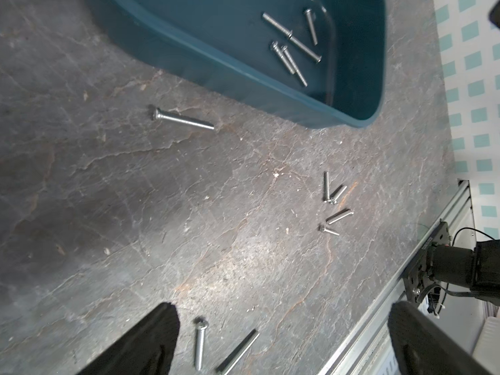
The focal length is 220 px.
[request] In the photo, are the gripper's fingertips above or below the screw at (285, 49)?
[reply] In the photo, the gripper's fingertips are below the screw at (285, 49).
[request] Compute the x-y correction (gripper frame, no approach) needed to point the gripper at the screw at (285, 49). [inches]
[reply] To center the screw at (285, 49) on the tool axis, the gripper moves 0.2 inches right and 4.1 inches up.
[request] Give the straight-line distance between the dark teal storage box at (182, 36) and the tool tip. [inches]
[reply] Around 5.1 inches to the dark teal storage box at (182, 36).
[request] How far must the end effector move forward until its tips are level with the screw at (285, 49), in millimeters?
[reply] That'd be 191 millimeters.
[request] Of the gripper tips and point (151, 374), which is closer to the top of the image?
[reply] The gripper tips are nearer the top of the image than point (151, 374).
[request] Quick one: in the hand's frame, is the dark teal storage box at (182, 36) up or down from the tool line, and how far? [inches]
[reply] The TCP, moving up or down in the end effector's frame to center on the dark teal storage box at (182, 36), needs to go 4.0 inches up.
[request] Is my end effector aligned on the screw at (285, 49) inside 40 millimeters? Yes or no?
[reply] No.
